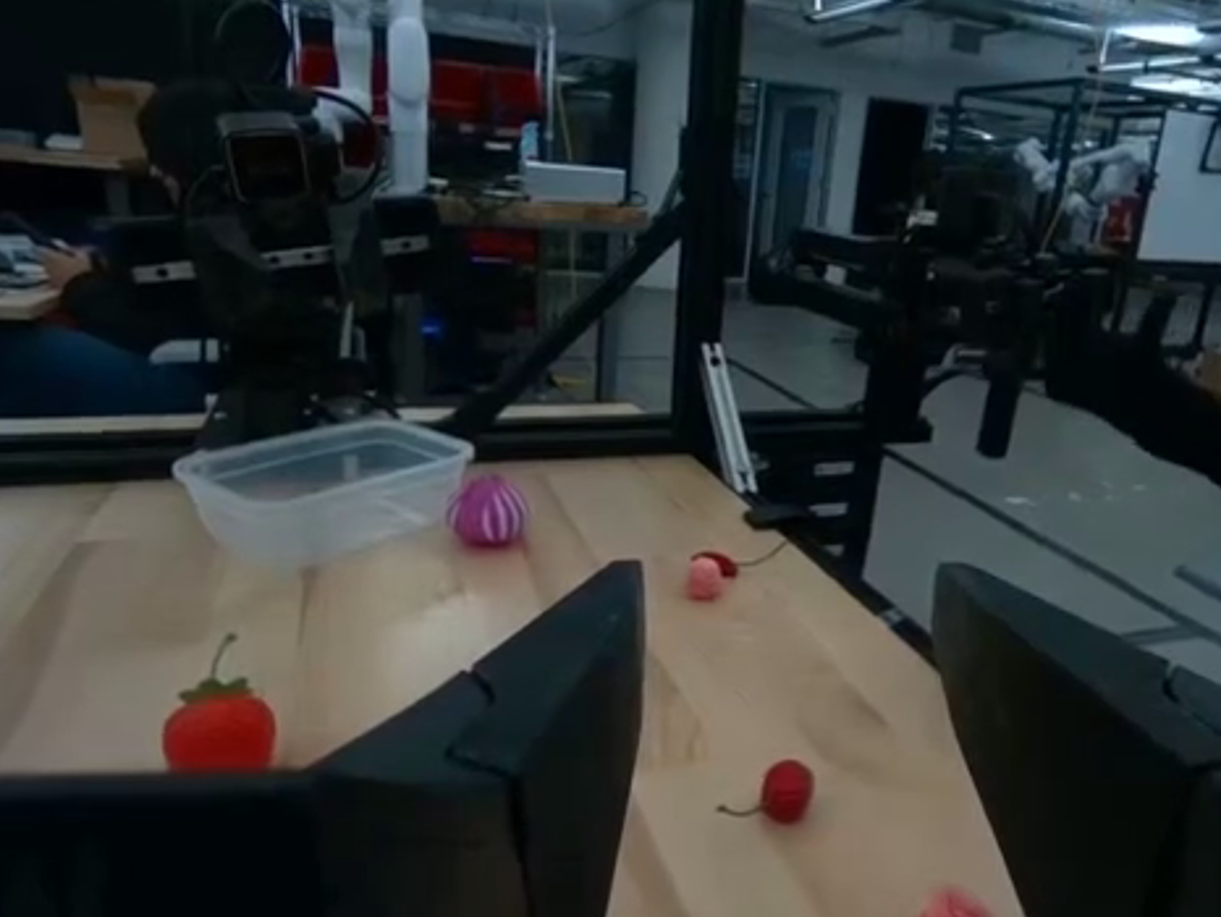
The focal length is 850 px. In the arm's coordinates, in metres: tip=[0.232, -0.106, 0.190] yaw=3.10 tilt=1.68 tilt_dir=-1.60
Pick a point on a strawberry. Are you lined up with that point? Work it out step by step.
Strawberry: at (218, 729)
Going straight down, the gripper lands: below the picture
Error right in the picture ~ -0.196 m
Error up in the picture ~ 0.202 m
Picture right, in the arm's axes = (cos(yaw), sin(yaw)) = (cos(3.10), sin(3.10)) = (-0.999, 0.042)
Picture up, in the arm's axes = (-sin(yaw), cos(yaw)) = (-0.042, -0.999)
Move = error right * picture right + error up * picture up = -0.196 * (-0.999, 0.042) + 0.202 * (-0.042, -0.999) = (0.187, -0.210) m
New position = tip + move = (0.232, -0.106) + (0.187, -0.210) = (0.419, -0.316) m
Length of the move = sqrt(0.187**2 + (-0.210)**2) = 0.281 m
Lined up (within 0.02 m)? 0.281 >= 0.02, so no
